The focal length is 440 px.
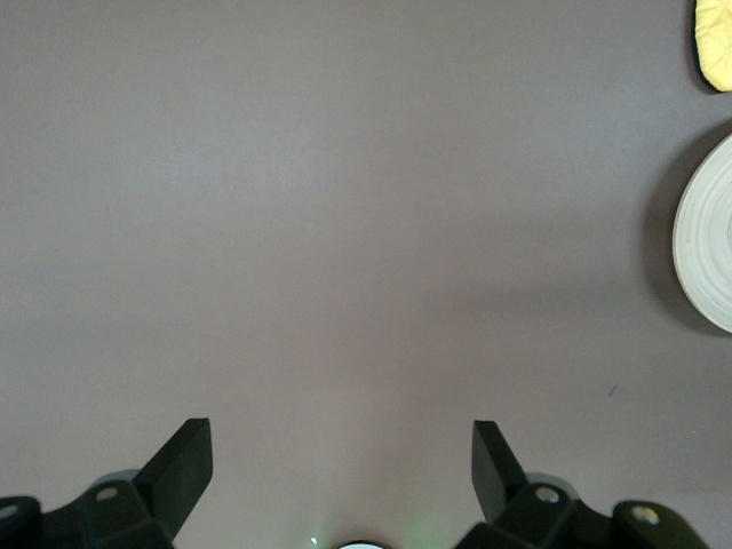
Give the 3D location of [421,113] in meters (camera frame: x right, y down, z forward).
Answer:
(0.067, -0.215, 0.573)

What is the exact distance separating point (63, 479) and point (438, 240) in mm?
711

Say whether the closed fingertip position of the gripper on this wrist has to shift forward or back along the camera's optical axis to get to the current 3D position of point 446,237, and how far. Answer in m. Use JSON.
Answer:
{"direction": "forward", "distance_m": 0.440}

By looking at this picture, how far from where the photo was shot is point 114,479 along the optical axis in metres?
0.110

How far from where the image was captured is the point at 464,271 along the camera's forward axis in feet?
2.015

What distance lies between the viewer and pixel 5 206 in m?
0.627

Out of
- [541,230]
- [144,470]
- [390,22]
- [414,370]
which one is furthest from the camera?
[414,370]

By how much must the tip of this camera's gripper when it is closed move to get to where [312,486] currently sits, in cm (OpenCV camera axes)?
(-7.9, 26.5, 53.2)

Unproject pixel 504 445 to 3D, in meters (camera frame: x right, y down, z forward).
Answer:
(0.040, 0.049, 0.131)

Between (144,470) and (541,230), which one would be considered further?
(541,230)

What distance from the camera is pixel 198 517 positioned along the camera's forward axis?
0.718m

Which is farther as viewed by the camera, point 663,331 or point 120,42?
point 663,331

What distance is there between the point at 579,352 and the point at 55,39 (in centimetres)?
83.0

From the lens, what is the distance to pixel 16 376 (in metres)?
0.681

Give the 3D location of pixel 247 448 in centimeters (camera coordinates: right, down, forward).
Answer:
(-19.0, 26.4, 68.8)

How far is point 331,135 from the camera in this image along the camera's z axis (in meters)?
0.584

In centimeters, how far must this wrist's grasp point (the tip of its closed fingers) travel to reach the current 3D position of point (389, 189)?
46.8

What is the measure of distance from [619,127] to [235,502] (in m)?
0.788

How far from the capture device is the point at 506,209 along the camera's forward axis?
23.41 inches

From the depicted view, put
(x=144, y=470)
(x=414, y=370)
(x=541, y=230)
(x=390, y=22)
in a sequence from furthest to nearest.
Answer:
(x=414, y=370)
(x=541, y=230)
(x=390, y=22)
(x=144, y=470)

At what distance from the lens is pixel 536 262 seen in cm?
60.8

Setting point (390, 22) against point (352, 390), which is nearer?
point (390, 22)

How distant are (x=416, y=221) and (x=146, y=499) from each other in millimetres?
522

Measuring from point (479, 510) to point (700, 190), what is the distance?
559 millimetres

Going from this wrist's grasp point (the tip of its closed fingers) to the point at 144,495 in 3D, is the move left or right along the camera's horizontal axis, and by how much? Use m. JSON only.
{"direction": "left", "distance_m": 0.047}

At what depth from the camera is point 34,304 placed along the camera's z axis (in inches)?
25.80

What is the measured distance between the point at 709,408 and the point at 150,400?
834mm
